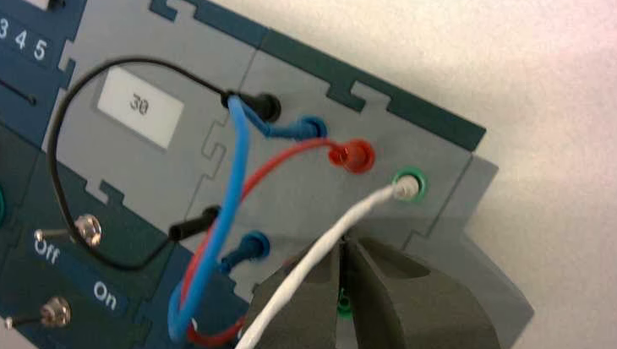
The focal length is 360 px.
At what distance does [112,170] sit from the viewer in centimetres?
18.6

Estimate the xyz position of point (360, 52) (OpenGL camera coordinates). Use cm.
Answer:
(2.3, 5.3, -15.5)

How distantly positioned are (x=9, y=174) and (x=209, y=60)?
0.471ft

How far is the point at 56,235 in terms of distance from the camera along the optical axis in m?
0.197

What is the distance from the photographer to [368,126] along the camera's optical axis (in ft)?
0.466

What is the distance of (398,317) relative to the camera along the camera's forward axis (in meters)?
0.073

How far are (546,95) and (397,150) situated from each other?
6.1 cm

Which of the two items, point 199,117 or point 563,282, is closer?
point 563,282

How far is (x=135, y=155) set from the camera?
18.1 centimetres

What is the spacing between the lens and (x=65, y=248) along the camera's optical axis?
20.0 centimetres

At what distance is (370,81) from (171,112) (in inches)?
3.76

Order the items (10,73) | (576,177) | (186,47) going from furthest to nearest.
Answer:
(10,73), (186,47), (576,177)

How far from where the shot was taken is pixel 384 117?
0.140m

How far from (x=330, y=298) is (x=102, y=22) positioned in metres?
0.181

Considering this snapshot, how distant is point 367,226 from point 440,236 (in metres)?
0.029

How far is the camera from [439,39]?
0.476ft

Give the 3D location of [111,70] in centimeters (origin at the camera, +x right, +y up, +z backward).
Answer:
(-9.8, 5.2, -18.2)

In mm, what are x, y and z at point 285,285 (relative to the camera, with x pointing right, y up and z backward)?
(-5, -25, -81)

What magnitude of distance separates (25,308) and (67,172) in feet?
0.290

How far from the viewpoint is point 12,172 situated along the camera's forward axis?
0.686 feet

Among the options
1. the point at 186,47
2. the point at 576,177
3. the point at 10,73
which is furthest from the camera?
the point at 10,73

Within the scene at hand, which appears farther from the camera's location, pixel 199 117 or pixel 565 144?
pixel 199 117

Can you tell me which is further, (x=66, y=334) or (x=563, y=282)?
(x=66, y=334)
